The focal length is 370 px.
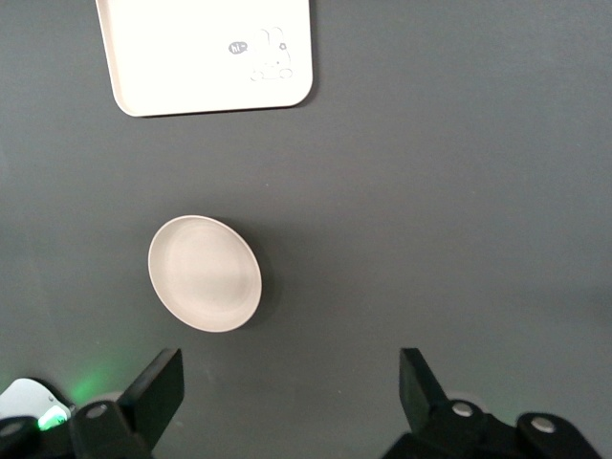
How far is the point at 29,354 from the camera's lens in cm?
77.5

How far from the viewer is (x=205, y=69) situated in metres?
0.51

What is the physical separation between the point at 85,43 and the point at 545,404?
0.86m

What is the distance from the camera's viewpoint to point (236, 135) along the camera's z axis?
0.53 m

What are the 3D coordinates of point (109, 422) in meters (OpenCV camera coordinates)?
(-0.056, 0.053, 0.102)

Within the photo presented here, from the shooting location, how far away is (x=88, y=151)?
59.6 centimetres

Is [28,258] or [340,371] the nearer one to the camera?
[340,371]

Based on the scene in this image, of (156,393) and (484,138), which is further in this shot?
(484,138)

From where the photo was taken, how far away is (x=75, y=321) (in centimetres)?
71.4

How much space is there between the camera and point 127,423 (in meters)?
0.11

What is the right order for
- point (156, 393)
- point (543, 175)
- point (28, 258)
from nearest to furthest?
point (156, 393) → point (543, 175) → point (28, 258)

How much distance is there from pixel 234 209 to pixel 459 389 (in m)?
0.44

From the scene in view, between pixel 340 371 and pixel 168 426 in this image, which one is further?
pixel 168 426

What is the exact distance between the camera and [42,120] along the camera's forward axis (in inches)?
23.66

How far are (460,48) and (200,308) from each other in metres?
0.54

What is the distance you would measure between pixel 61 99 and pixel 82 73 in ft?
0.20

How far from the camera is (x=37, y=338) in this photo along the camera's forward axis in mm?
753

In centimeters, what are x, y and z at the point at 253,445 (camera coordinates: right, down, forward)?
(-10.3, 40.3, 69.1)

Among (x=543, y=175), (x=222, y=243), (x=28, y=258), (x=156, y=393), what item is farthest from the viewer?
(x=28, y=258)

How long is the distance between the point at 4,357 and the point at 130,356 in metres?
0.33

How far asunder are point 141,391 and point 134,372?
69.6 centimetres

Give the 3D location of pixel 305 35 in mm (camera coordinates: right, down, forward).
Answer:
(-4, -248, 468)

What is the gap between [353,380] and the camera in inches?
23.51
